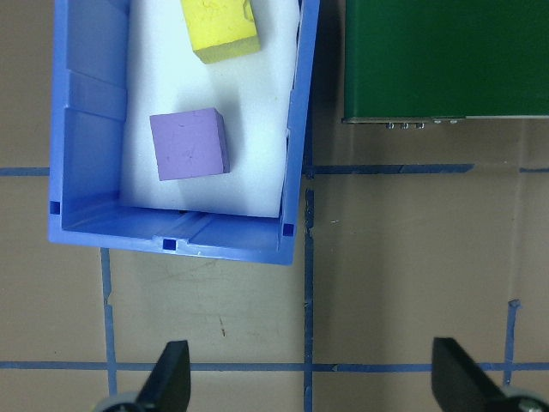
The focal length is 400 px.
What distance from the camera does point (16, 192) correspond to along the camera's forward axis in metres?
0.464

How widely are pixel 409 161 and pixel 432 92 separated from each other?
9.4 centimetres

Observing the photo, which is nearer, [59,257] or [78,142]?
[78,142]

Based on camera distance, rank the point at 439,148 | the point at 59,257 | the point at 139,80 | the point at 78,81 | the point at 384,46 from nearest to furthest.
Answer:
the point at 78,81 < the point at 384,46 < the point at 139,80 < the point at 439,148 < the point at 59,257

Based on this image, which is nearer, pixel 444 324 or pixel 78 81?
pixel 78 81

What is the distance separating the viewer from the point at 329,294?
1.532 feet

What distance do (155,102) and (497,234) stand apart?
402 mm

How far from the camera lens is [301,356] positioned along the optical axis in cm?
47.9

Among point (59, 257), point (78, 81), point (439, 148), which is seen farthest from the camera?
point (59, 257)

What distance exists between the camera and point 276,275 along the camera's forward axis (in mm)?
466

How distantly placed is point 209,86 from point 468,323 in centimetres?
39.7

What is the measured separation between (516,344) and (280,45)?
43.3 cm

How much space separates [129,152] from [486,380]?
0.385 m

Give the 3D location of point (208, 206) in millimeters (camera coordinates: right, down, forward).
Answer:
(-74, 0, 421)

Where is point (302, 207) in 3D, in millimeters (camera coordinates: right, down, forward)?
(28, 1, 452)

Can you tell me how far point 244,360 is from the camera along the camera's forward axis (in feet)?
1.581

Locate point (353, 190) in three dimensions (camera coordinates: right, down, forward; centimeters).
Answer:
(8.6, -1.7, 44.9)

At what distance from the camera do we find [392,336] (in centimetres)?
47.1

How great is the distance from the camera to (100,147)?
372 millimetres

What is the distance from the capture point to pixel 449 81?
0.365 meters

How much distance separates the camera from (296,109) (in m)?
0.308

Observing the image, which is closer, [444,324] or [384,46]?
[384,46]

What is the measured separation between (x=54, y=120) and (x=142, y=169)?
113 mm
